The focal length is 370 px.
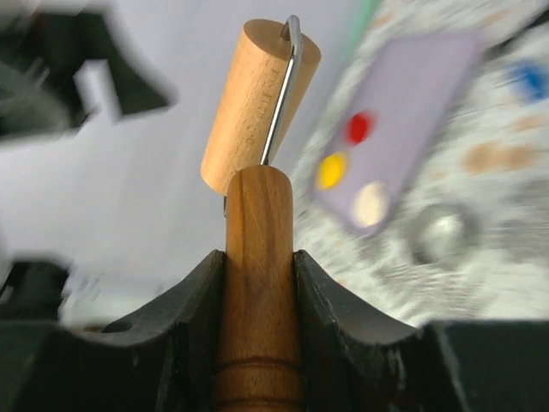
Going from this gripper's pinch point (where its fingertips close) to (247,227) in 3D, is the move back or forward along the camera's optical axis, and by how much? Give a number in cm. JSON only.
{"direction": "back", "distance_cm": 2.2}

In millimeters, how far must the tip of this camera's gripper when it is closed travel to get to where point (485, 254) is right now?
320

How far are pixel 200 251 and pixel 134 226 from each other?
17.3 centimetres

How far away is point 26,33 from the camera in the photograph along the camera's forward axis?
0.286m

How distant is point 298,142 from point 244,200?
0.745 metres

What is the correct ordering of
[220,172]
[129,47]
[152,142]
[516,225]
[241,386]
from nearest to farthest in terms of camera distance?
[241,386], [220,172], [516,225], [129,47], [152,142]

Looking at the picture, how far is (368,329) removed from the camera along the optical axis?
0.070 meters

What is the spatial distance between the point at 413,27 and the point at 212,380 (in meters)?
0.648

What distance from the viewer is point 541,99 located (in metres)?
0.385

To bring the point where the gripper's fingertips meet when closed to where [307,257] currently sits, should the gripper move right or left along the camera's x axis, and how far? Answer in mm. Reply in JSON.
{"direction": "right", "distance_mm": 18}

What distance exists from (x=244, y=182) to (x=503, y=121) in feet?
1.266

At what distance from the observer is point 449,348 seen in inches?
1.28

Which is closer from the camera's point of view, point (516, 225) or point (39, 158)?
point (516, 225)

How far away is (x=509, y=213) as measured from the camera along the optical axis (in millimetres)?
373

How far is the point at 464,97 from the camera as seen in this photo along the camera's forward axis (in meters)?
0.466

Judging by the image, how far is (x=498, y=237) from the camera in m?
0.374

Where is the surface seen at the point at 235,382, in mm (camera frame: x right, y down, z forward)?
(-10, 46, 95)

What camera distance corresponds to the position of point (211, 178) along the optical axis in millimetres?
217

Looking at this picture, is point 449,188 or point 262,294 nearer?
point 262,294

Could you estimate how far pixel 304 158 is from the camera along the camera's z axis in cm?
75.8

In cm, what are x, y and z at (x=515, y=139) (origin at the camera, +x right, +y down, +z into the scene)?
(25.1, -6.9, 39.4)

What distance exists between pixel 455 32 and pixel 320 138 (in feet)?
0.944

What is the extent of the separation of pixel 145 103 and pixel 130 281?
0.665 m

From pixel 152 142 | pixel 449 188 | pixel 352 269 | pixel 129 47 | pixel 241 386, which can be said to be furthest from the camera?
pixel 152 142

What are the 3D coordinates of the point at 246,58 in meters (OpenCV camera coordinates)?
(-0.013, -0.066, 0.166)

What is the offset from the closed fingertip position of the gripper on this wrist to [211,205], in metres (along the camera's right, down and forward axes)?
(-0.142, -0.021, 0.719)

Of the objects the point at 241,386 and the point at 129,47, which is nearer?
the point at 241,386
